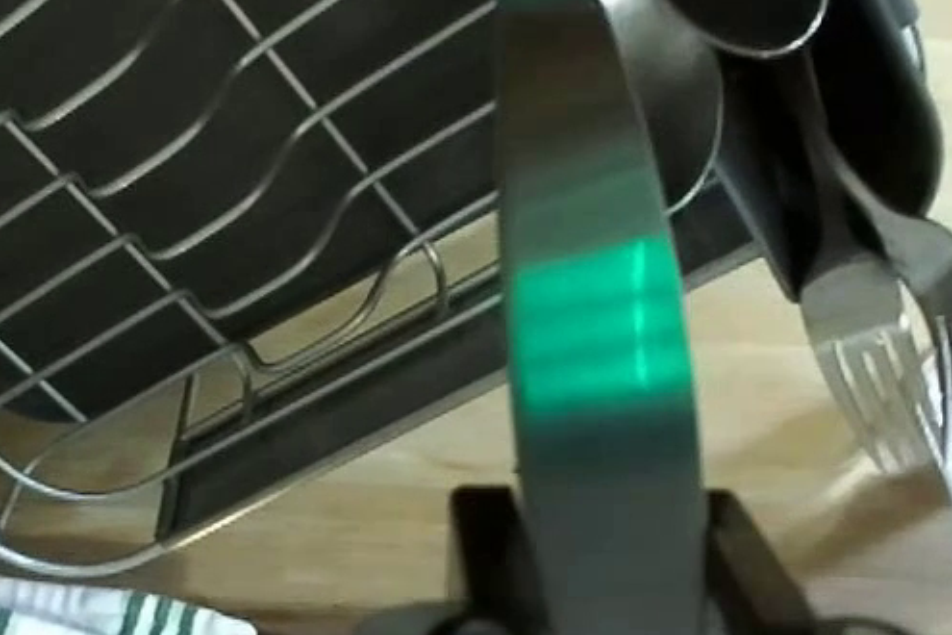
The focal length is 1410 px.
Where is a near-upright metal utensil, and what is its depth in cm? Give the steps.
Location: (591, 266)
Opposite edges: (503, 281), (677, 266)
Size in pixels = √((677 - 503)² + (281 - 266)²) = 175 px
Physical size ≈ 1.9 cm
Depth = focal length · physical size / size in pixels = 1410 · 1.9 / 175 = 15.3 cm
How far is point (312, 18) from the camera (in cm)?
45.3
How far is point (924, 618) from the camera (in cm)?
70.4
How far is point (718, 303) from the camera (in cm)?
58.2
